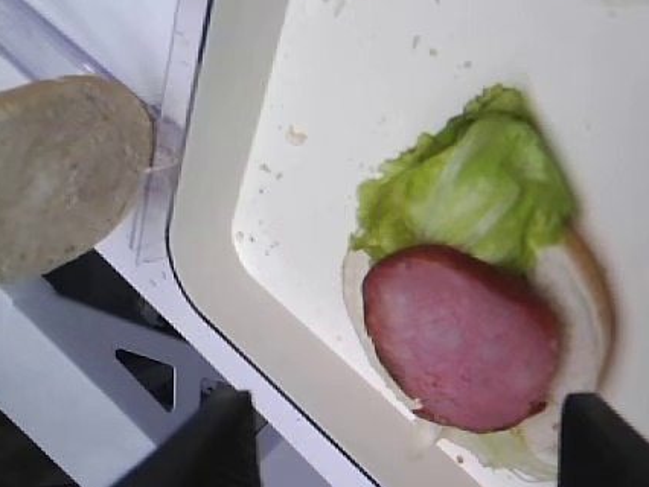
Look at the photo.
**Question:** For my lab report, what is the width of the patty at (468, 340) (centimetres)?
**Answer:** approx. 5.8 cm

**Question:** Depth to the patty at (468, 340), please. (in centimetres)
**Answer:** approx. 20.5 cm

